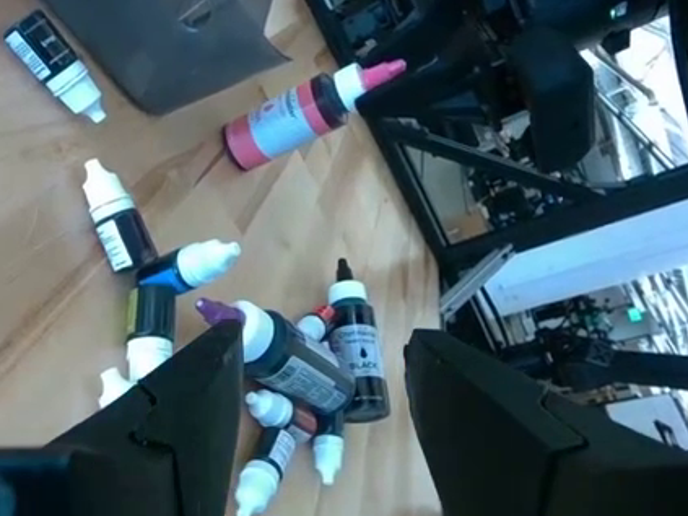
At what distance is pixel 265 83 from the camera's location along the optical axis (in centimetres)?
36.3

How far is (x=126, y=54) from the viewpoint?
195mm

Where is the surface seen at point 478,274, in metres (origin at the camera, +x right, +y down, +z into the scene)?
(0.155, 0.019, 0.642)

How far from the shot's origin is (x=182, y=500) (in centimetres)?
6.2

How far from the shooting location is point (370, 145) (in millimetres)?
575

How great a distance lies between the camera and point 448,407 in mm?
89

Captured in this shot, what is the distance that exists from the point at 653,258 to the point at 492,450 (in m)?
3.501

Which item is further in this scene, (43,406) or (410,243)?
(410,243)

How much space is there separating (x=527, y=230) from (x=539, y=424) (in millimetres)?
609

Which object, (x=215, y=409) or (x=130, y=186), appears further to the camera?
(x=130, y=186)

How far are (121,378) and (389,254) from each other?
1.194 ft

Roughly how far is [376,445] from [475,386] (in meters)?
0.262

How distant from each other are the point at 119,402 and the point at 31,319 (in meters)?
0.096

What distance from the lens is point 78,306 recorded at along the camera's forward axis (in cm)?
15.8

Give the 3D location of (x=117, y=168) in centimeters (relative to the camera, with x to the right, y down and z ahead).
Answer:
(-8.8, -3.5, 19.4)

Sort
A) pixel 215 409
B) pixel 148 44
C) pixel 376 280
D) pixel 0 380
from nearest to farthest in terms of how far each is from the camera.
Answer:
pixel 215 409 → pixel 0 380 → pixel 148 44 → pixel 376 280

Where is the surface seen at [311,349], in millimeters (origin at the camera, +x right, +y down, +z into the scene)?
(-15, 40, 233)

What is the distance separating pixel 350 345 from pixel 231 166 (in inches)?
4.55

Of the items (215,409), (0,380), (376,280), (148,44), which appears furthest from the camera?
(376,280)

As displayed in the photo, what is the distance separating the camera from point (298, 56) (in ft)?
1.493

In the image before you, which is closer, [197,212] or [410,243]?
[197,212]

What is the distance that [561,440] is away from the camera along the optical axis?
0.066 m

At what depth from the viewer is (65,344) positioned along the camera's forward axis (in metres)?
0.149
